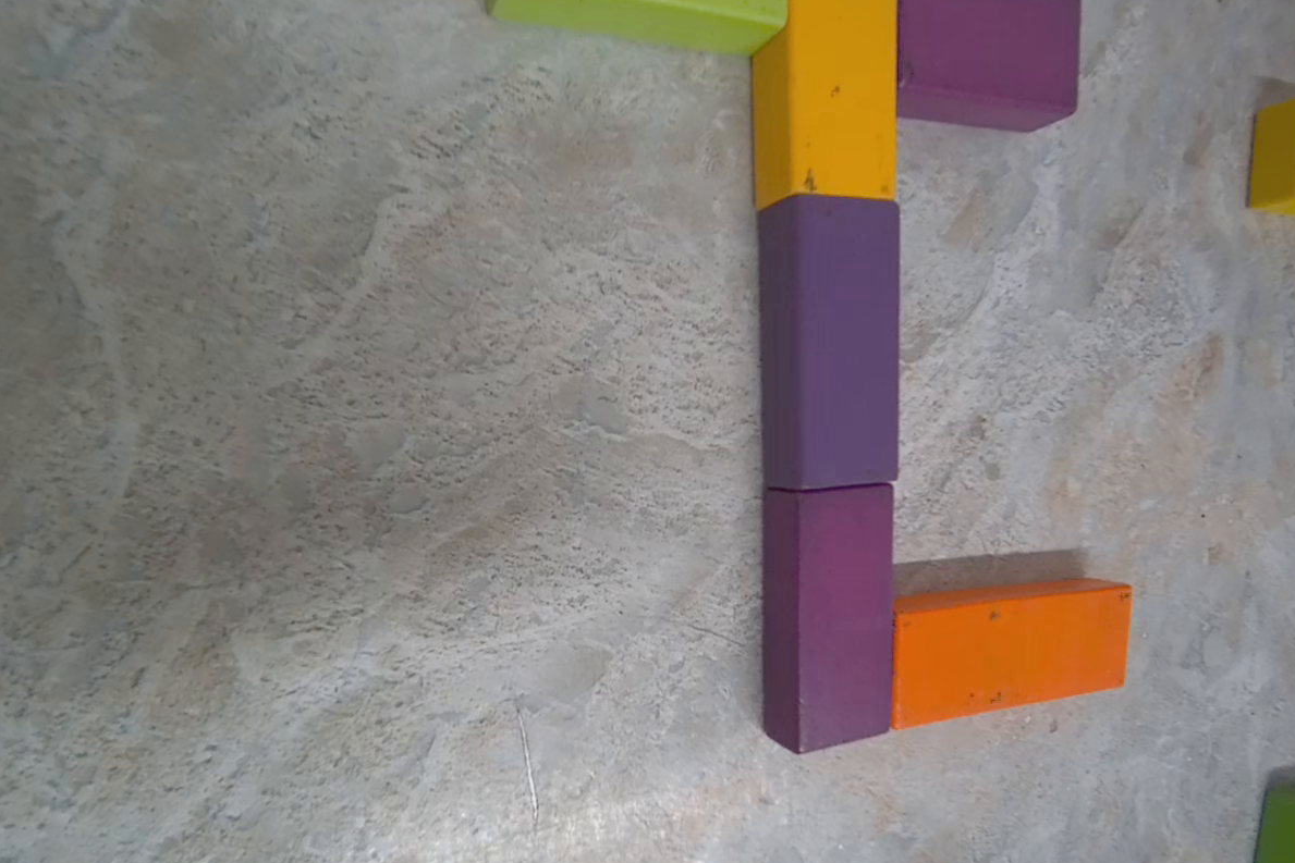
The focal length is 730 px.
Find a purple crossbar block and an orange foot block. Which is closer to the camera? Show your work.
Purple crossbar block: at (986, 21), depth ≈ 16.8 cm
Orange foot block: at (1000, 646), depth ≈ 19.0 cm
Depths: 16.8 < 19.0
Closer: purple crossbar block
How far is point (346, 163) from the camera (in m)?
0.134
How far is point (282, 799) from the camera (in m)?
0.140
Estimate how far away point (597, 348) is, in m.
0.155
